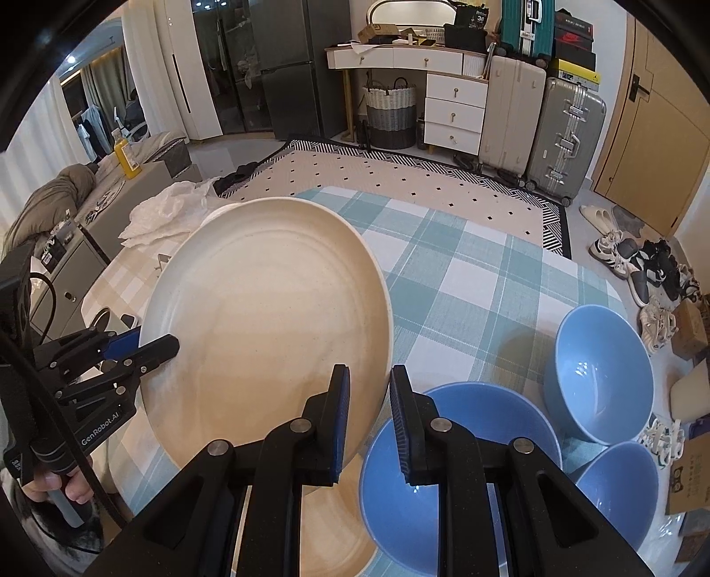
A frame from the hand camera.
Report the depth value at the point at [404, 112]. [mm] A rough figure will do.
about 1530 millimetres
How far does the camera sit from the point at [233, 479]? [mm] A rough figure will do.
about 59 millimetres
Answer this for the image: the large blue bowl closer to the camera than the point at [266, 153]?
yes
